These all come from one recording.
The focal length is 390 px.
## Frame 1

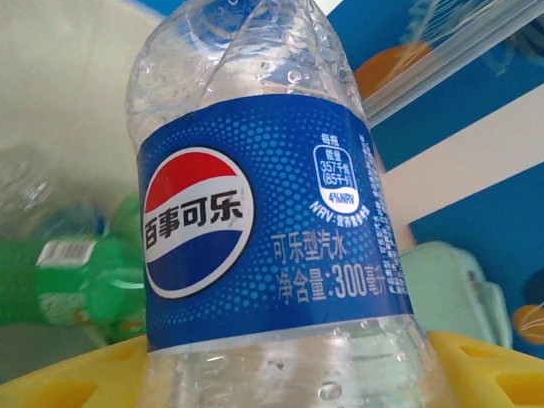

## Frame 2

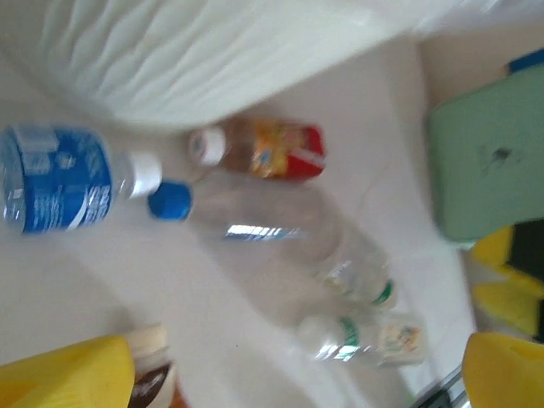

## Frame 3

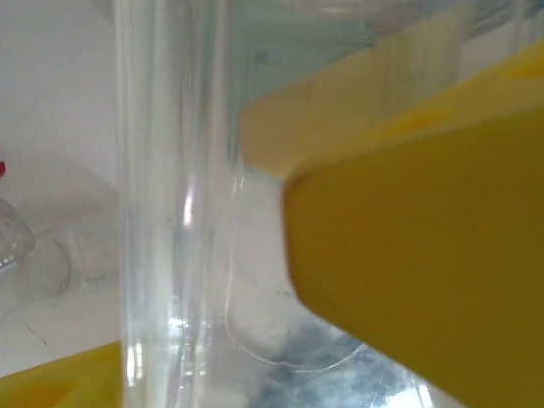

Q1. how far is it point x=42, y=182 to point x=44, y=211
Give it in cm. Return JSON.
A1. {"result_cm": 2.9}

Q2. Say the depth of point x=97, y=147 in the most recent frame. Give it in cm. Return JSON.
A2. {"result_cm": 42.7}

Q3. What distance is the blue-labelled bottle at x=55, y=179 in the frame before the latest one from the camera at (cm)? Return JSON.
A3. {"result_cm": 22.1}

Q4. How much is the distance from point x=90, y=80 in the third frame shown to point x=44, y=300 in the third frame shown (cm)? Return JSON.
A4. {"result_cm": 25.9}

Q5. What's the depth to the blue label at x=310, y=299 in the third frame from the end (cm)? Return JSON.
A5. {"result_cm": 6.8}

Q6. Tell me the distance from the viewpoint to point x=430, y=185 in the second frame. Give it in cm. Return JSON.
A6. {"result_cm": 66.5}

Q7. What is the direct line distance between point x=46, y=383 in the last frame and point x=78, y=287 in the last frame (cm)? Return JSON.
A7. {"result_cm": 30.7}

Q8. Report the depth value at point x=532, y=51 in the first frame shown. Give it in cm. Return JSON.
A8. {"result_cm": 59.7}

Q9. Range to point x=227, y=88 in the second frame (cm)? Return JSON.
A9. {"result_cm": 24.1}

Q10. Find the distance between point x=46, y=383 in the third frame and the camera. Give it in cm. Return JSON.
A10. {"result_cm": 7.4}

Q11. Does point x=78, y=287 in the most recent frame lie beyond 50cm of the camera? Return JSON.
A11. {"result": false}

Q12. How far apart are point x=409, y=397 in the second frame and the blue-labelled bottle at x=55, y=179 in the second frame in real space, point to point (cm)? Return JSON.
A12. {"result_cm": 49.6}

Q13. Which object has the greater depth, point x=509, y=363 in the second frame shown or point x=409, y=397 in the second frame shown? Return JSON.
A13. {"result": "point x=409, y=397 in the second frame shown"}

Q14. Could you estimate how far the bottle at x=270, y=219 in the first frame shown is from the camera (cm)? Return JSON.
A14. {"result_cm": 7.2}

